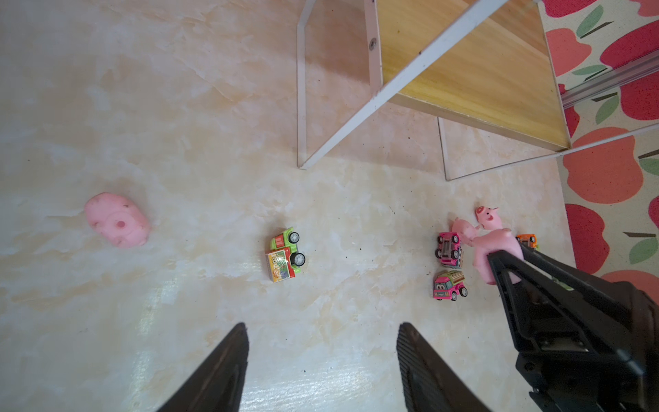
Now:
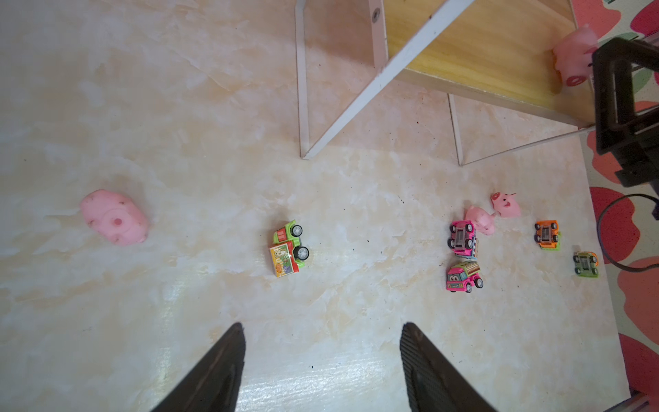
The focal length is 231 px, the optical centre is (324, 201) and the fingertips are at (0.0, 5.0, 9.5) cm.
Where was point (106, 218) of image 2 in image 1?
[110, 220]
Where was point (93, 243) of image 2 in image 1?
[94, 245]
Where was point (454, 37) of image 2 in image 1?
[442, 66]
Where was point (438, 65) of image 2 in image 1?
[427, 91]
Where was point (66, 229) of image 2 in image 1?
[67, 230]
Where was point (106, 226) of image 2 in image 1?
[109, 228]
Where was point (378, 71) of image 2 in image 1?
[373, 94]
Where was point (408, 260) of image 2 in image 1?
[397, 269]
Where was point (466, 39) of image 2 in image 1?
[453, 69]
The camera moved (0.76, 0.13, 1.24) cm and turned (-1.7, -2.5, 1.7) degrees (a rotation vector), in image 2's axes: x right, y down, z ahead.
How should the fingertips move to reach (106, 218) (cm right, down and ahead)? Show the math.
In image 1: (110, 220)
Lens distortion: small
With the camera's turn undone = (110, 220) rotated by (1.7, 2.5, -1.7) degrees = (129, 218)
Parallax in x = 129 - 106 = 23 px
Pixels from centre = 129 - 324 = -195 px
Depth = (focal length * move right - pixels from centre * move ahead) / parallax = (231 * 0.76 - (-195) * 1.24) / 23 = (175.56 - (-241.8)) / 23 = 417.36 / 23 = 18.1 cm
Right of the camera = (x - centre x) * depth / focal length = (106 - 324) * 18.1 / 231 = -17.1 cm
Down from the camera = (y - centre y) * depth / focal length = (218 - 201) * 18.1 / 231 = 1.3 cm
From the fingertips = (right, down, depth) - fingertips = (-17.1, 1.3, 18.1) - (0.0, 5.0, 9.5) = (-17.1, -3.7, 8.6) cm
Between the fingers? no
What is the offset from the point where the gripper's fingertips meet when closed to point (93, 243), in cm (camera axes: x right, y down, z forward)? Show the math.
In image 1: (94, 245)
Lens distortion: small
With the camera's turn undone = (94, 245) rotated by (1.7, 2.5, -1.7) degrees = (116, 243)
Parallax in x = 116 - 93 = 23 px
Pixels from centre = 116 - 324 = -208 px
Depth = (focal length * move right - pixels from centre * move ahead) / parallax = (231 * 0.76 - (-208) * 1.24) / 23 = (175.56 - (-257.92)) / 23 = 433.48 / 23 = 18.8 cm
Right of the camera ≈ -18.9 cm
Down from the camera ≈ 3.3 cm
From the fingertips = (right, down, depth) - fingertips = (-18.9, 3.3, 18.8) - (0.0, 5.0, 9.5) = (-18.9, -1.7, 9.3) cm
Between the fingers? no
